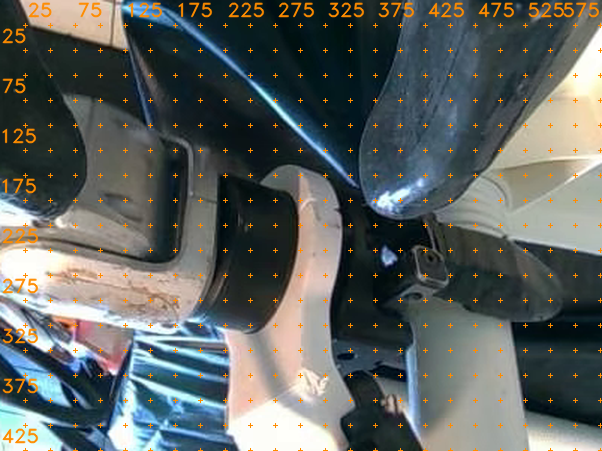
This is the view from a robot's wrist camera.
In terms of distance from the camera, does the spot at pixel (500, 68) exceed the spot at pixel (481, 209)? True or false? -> False
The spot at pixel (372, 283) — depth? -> About 196 mm
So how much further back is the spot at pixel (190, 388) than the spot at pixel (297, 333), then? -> About 268 mm
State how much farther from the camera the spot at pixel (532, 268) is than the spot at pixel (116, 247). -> About 58 mm
